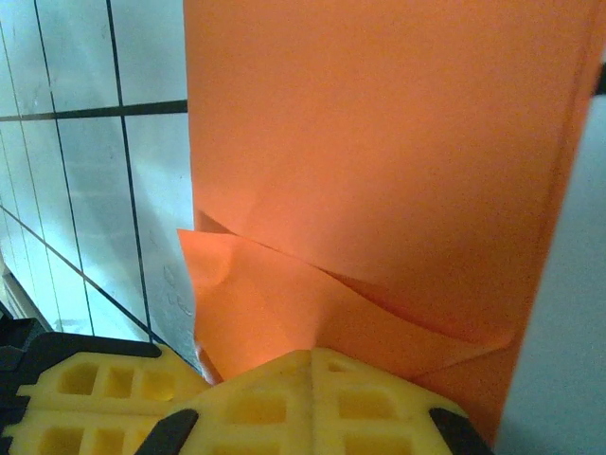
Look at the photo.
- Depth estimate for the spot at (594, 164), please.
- 4.9 cm.
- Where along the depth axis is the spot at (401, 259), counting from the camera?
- 7.2 cm.
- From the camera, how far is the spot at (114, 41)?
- 14.2 cm.
